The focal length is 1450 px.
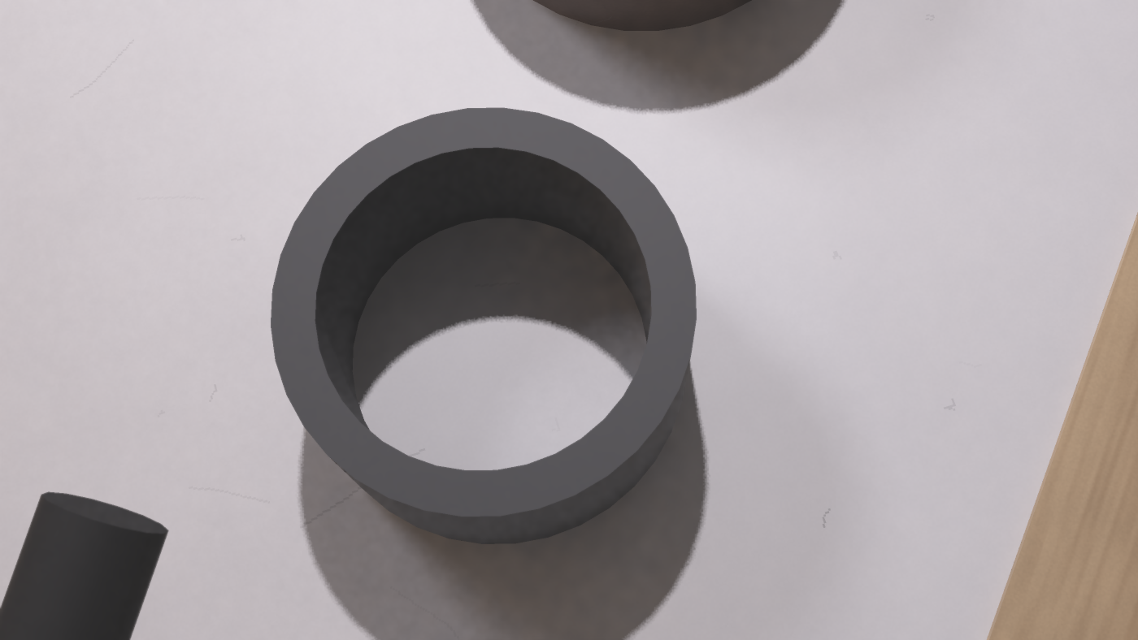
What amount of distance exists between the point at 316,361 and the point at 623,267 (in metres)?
0.085

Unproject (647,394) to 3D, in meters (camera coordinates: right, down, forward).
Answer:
(0.017, 0.016, 0.319)

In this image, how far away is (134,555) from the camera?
0.241 metres

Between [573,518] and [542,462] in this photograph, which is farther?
[573,518]

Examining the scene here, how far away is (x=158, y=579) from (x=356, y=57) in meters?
0.148

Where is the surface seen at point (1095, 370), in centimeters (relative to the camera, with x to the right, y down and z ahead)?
(13.2, 1.3, 36.3)

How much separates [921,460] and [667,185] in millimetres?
97

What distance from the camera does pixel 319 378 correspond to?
323 millimetres

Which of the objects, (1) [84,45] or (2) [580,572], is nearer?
(2) [580,572]

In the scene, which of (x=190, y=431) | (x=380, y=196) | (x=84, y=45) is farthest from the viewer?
(x=84, y=45)

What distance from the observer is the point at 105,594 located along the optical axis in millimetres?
239

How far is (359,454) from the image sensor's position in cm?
31.8

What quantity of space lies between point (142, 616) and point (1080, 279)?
0.826 feet

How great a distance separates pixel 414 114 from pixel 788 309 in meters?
0.113

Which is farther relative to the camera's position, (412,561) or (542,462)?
(412,561)

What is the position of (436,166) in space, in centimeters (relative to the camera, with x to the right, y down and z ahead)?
(-3.1, -3.6, 34.3)

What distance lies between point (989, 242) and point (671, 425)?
99mm

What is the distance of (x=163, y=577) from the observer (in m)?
0.360

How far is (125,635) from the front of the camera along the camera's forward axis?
0.803 feet

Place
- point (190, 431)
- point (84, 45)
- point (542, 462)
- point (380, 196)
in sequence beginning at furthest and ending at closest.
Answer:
point (84, 45)
point (190, 431)
point (380, 196)
point (542, 462)

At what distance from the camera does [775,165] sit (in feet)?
1.261

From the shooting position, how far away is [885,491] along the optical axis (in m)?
0.360

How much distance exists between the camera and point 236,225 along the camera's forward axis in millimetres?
384
